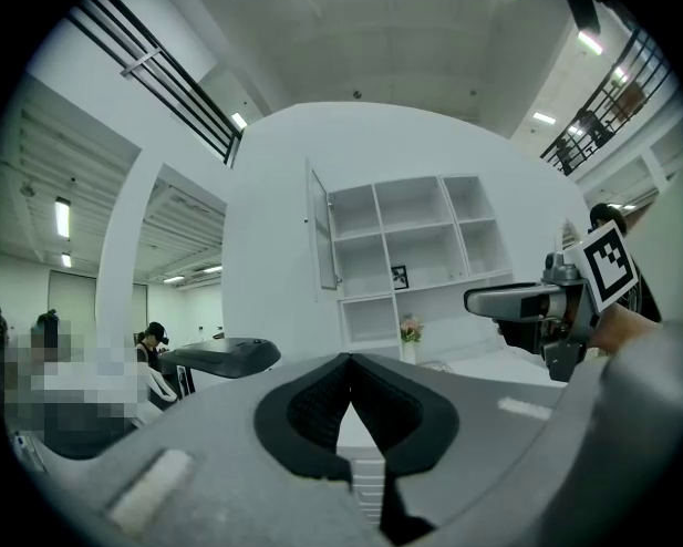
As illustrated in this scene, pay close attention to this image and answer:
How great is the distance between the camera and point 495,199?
931 mm

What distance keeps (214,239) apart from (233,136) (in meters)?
1.720

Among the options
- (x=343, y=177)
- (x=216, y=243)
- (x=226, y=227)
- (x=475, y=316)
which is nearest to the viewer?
(x=475, y=316)

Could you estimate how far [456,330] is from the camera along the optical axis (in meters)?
0.907

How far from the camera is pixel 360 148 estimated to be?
3.999 feet

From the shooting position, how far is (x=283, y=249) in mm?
1241

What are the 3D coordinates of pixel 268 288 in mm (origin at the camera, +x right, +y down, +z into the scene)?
(-561, 115, 1227)

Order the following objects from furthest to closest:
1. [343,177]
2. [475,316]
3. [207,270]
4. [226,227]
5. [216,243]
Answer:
[207,270] > [216,243] > [226,227] > [343,177] > [475,316]

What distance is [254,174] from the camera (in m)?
1.450

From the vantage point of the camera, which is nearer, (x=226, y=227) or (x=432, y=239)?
(x=432, y=239)

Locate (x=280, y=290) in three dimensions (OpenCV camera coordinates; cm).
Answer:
(-45.3, 12.8, 120.3)

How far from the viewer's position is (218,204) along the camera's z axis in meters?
1.437

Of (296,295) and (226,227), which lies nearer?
(296,295)

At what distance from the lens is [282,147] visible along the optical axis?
1.421 metres

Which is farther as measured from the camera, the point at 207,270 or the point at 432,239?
the point at 207,270

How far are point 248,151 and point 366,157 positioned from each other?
142.3 cm

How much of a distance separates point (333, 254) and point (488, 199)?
0.975 m

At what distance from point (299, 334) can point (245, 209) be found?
122.7 cm

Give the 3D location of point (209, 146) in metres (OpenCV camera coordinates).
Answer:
(-1.507, -1.440, 1.343)

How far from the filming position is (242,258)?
1323 millimetres

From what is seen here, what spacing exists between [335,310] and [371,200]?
2.529 feet

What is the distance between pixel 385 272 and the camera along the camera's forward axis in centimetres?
103.8

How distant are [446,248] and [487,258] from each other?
0.305 m
